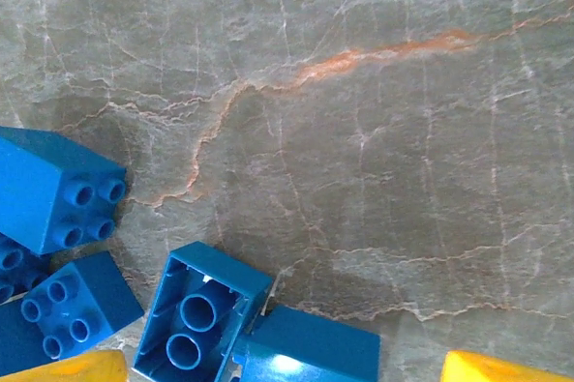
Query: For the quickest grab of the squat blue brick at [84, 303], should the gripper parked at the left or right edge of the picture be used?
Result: left
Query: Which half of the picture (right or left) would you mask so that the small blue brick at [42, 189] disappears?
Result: left
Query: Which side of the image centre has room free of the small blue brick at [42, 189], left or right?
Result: right
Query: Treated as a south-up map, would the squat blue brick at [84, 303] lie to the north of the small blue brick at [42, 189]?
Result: yes
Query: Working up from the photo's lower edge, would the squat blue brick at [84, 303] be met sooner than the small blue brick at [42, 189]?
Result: yes
